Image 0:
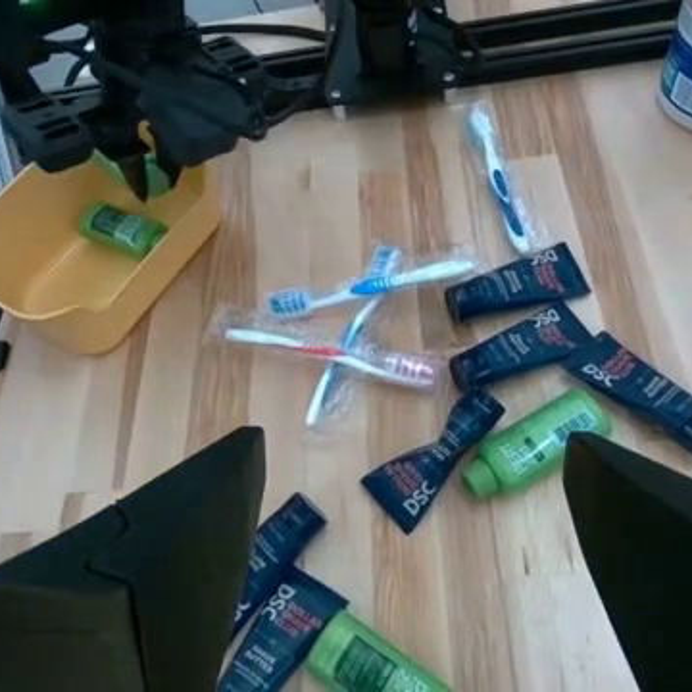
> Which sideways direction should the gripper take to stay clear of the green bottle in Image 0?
Left.
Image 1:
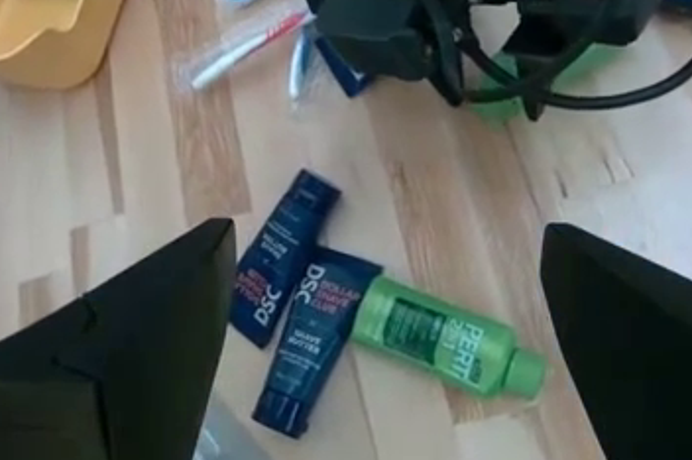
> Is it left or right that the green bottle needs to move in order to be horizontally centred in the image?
Left.
